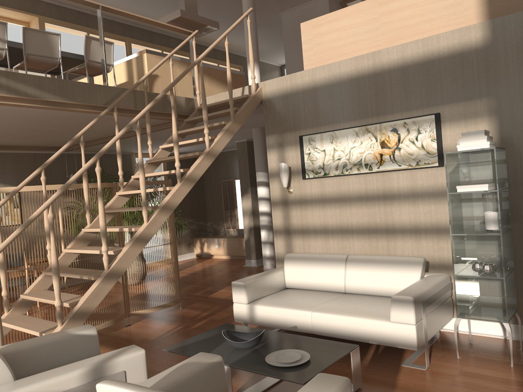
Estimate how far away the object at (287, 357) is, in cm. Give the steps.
Edges: (274, 359), (300, 354)
True size ≈ 17.6 cm
Apparent size = sqrt((300 - 274)^2 + (359 - 354)^2) = 26 px
Focal length ≈ 450 px
Depth = focal length * true size / apparent size = 450 * 17.6 / 26 = 304.6 cm
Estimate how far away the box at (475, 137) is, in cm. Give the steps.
Edges: (458, 139), (492, 138)
True size ≈ 26.4 cm
Apparent size = sqrt((492 - 458)^2 + (139 - 138)^2) = 34 px
Depth = focal length * true size / apparent size = 450 * 26.4 / 34 = 349.4 cm
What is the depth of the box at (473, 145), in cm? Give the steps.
Edges: (456, 147), (496, 143)
True size ≈ 30.8 cm
Apparent size = sqrt((496 - 456)^2 + (147 - 143)^2) = 40 px
Depth = focal length * true size / apparent size = 450 * 30.8 / 40 = 346.5 cm
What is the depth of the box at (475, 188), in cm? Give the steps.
Edges: (456, 189), (495, 186)
True size ≈ 30.3 cm
Apparent size = sqrt((495 - 456)^2 + (189 - 186)^2) = 39 px
Depth = focal length * true size / apparent size = 450 * 30.3 / 39 = 349.6 cm
